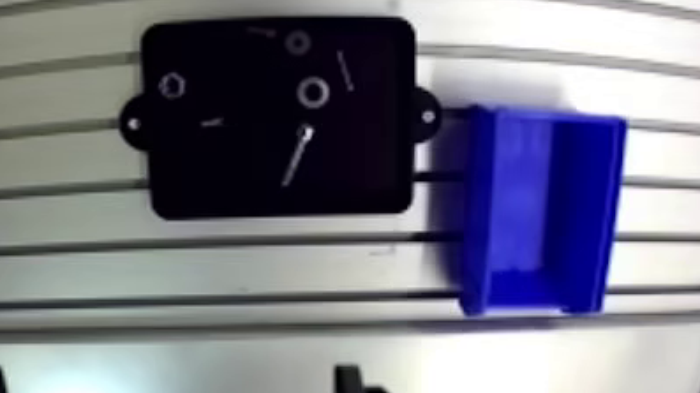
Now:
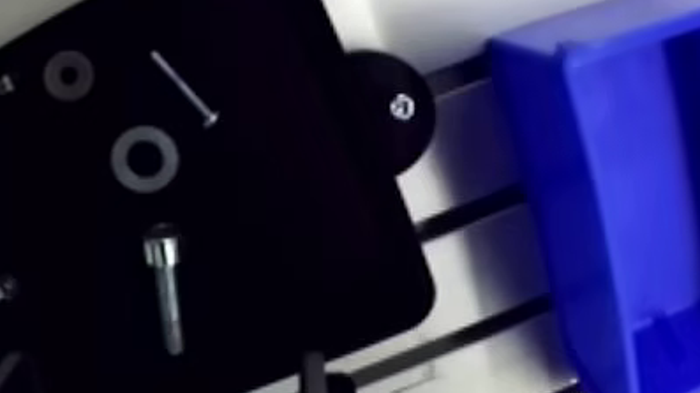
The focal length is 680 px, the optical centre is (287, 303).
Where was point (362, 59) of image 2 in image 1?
[419, 90]
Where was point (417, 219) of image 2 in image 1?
[415, 167]
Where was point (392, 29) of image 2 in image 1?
[436, 83]
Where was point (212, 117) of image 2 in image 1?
[350, 87]
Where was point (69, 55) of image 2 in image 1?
[302, 34]
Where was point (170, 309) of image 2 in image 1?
[293, 161]
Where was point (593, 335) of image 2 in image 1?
[477, 241]
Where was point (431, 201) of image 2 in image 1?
[423, 163]
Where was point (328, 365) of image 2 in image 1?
[347, 224]
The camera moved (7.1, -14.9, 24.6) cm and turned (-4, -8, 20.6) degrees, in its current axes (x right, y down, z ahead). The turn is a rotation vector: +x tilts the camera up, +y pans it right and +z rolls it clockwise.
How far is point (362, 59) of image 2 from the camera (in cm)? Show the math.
In image 1: (419, 90)
Lens distortion: too large to triangulate
Depth ≈ 20.8 cm
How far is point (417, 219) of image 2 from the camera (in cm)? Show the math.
In image 1: (415, 167)
Lens distortion: small
Without the rotation = (415, 167) rotated by (4, 8, -20.6) degrees = (449, 57)
Parallax in y = 57 - 219 = -162 px
Pixels from centre = 57 - 303 = -246 px
Depth = (focal length × move down - pixels from centre × move ahead) / parallax = (680 × (-14.9) - (-246) × 24.6) / (-162) = (-10132 - (-6051.6)) / (-162) = -4080.4 / (-162) = 25.2 cm
